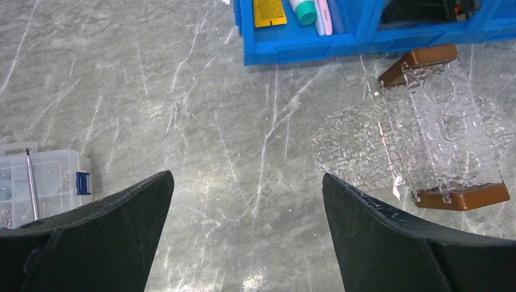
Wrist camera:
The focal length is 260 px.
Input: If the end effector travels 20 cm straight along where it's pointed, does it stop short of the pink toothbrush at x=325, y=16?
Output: yes
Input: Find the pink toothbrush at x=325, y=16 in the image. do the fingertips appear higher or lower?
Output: lower
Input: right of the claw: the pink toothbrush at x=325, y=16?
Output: yes
